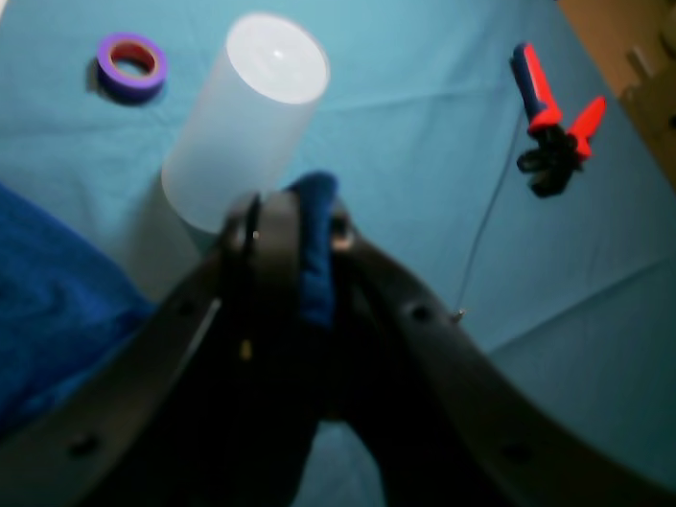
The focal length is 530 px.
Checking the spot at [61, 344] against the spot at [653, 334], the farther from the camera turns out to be the spot at [653, 334].
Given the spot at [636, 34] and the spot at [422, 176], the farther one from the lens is the spot at [636, 34].
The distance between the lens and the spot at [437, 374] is 71 mm.
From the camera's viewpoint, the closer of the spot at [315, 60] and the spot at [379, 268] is the spot at [379, 268].
